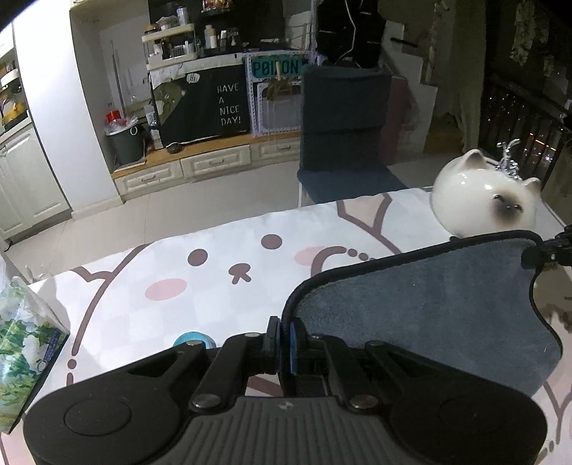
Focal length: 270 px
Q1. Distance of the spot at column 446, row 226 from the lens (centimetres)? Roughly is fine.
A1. Around 33 cm

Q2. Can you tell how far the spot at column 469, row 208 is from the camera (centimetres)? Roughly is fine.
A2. Around 28 cm

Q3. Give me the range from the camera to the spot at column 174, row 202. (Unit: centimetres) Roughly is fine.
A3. Around 164 cm

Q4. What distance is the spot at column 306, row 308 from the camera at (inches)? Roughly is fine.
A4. Around 6 in

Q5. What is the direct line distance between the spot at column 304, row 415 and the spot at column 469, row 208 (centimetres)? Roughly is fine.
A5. Around 34 cm

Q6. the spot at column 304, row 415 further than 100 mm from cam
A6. No

